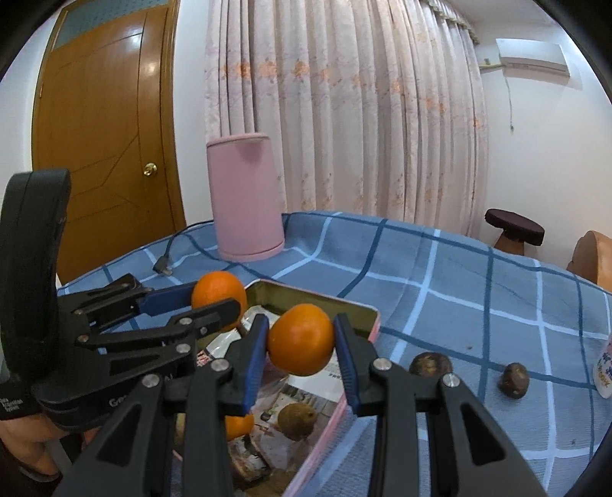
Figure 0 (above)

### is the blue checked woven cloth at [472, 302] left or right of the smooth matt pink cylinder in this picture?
right

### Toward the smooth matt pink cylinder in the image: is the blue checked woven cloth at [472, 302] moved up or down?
up

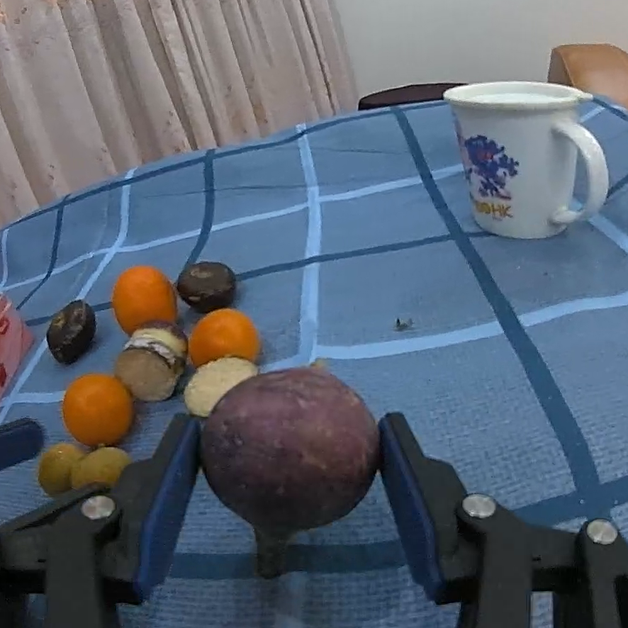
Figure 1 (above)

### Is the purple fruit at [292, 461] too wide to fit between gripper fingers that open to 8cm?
no

